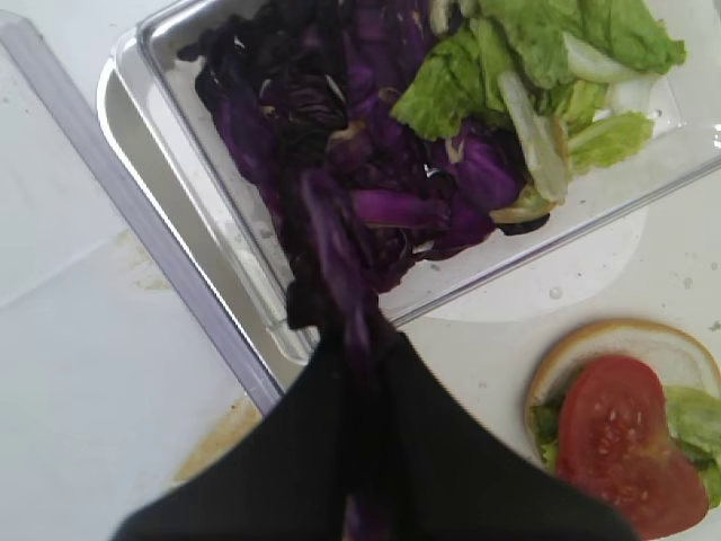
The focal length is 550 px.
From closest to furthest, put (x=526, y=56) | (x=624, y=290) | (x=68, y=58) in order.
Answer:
(x=526, y=56), (x=68, y=58), (x=624, y=290)

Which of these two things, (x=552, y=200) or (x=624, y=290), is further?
(x=624, y=290)

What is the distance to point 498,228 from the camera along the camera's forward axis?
0.732 ft

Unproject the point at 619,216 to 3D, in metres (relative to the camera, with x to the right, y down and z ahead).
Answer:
(0.115, -0.013, 0.249)

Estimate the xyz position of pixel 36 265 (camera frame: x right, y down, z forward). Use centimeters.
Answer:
(-14.3, 0.9, 24.5)

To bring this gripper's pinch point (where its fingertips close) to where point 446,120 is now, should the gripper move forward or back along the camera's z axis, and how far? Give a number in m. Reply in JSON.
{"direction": "forward", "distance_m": 0.086}

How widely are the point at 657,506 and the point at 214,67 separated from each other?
25.9 centimetres

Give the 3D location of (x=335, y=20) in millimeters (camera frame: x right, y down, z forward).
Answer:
(-10, -83, 206)

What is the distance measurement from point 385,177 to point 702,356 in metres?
0.161

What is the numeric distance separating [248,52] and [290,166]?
0.044 m

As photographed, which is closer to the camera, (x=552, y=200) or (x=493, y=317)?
(x=552, y=200)

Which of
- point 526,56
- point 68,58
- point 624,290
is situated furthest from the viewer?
point 624,290

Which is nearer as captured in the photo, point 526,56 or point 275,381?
point 526,56

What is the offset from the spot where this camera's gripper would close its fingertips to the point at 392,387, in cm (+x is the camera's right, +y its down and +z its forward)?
(0.4, -0.4, -2.9)

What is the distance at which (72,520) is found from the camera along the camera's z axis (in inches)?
10.69

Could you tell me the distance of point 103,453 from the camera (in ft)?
0.869

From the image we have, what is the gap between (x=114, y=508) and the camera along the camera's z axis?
10.67 inches

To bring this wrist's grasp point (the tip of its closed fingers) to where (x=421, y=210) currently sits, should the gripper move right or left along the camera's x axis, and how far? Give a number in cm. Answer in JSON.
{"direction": "right", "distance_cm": 2.4}

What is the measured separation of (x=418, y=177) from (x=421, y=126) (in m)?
0.027

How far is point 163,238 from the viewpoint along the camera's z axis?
24.4 cm

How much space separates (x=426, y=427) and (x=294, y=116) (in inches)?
6.06

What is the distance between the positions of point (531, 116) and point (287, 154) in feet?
0.306

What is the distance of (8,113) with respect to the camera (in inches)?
9.10

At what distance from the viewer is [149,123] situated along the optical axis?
230mm

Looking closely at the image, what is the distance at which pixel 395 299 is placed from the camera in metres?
0.253

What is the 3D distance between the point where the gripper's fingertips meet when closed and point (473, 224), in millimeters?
121

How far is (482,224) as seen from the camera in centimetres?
22.5
